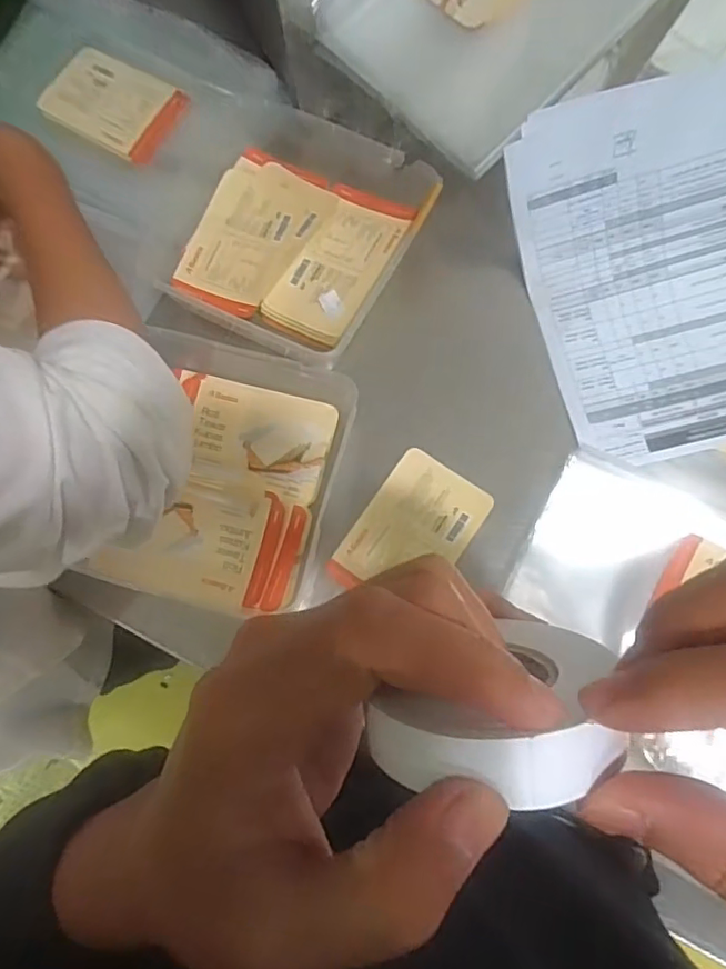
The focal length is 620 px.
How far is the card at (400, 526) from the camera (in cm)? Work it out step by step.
Edge pixels: (436, 459), (344, 588)
True span ≈ 12.9 cm
Span in pixels = √((436 - 344)² + (588 - 459)²) = 158 px
Distance = focal length · true span / span in pixels = 620 · 12.9 / 158 = 50.6 cm
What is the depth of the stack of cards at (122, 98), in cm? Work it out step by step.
Edge pixels: (58, 72), (171, 134)
True span ≈ 12.3 cm
Span in pixels = √((171 - 58)² + (134 - 72)²) = 129 px
Distance = focal length · true span / span in pixels = 620 · 12.3 / 129 = 59.1 cm
